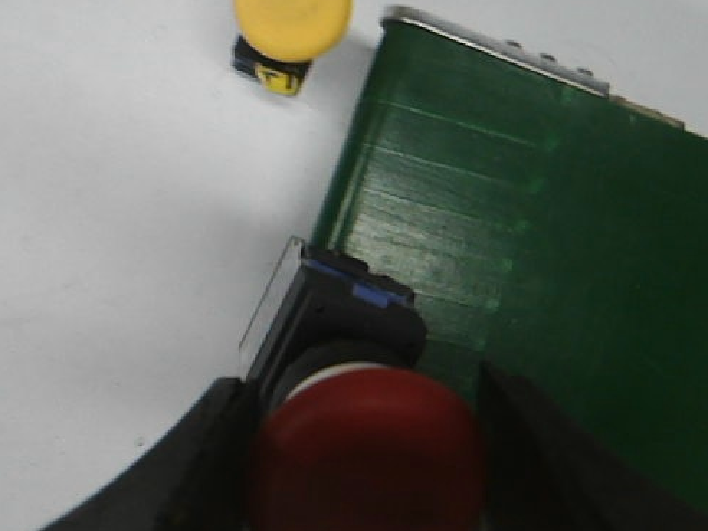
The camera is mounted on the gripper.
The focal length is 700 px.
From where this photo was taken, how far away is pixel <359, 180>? about 23.7cm
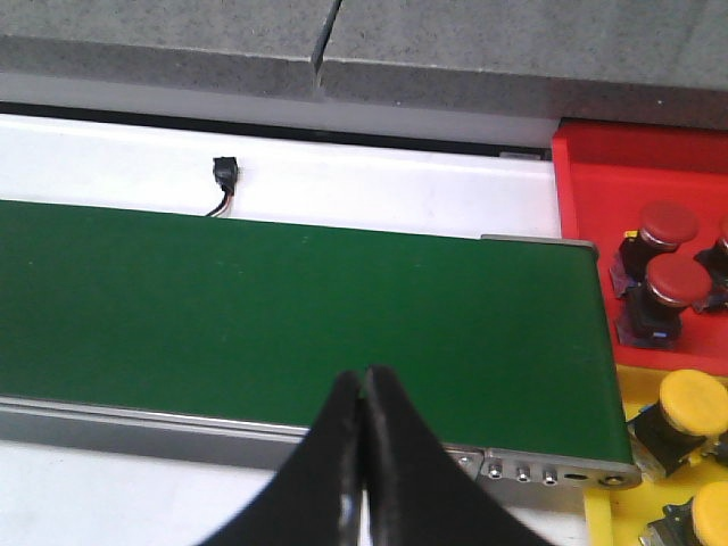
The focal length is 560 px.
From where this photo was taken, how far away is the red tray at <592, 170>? about 52.5cm
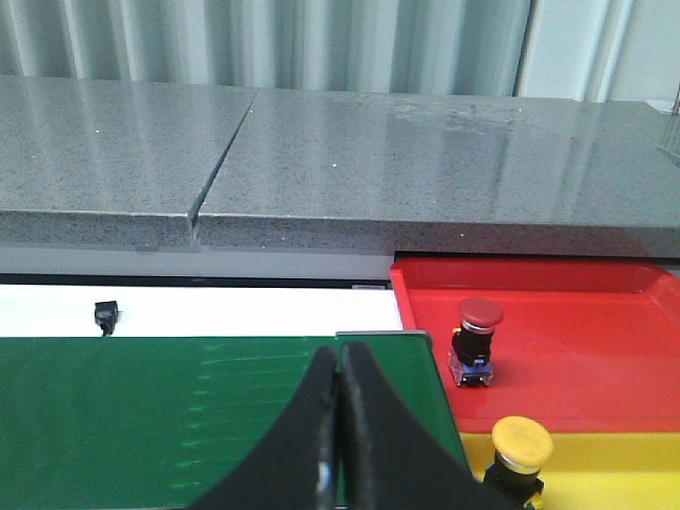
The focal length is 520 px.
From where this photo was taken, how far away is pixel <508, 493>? about 34.5cm
